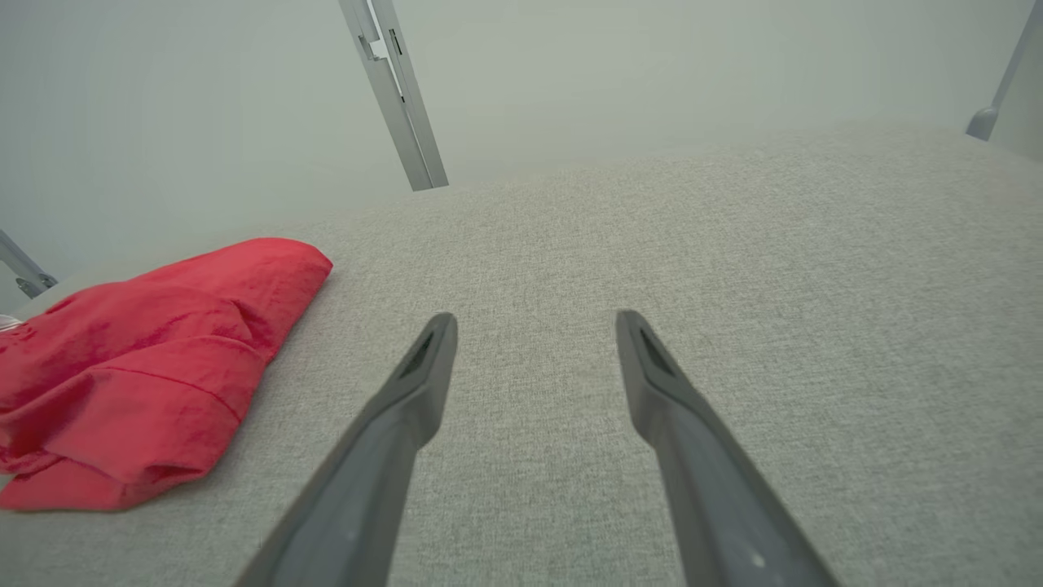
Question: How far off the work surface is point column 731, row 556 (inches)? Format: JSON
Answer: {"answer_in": 3.7}

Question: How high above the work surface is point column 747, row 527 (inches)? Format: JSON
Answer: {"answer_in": 3.7}

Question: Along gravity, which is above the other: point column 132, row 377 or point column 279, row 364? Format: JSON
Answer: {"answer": "point column 132, row 377"}

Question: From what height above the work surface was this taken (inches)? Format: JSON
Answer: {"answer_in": 6.4}

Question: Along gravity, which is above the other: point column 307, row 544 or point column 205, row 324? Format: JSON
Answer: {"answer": "point column 307, row 544"}

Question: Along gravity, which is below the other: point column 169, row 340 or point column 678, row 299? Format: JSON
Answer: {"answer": "point column 678, row 299"}

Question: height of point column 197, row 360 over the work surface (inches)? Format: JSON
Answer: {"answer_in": 1.5}

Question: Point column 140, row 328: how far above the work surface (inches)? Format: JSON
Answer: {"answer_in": 2.0}

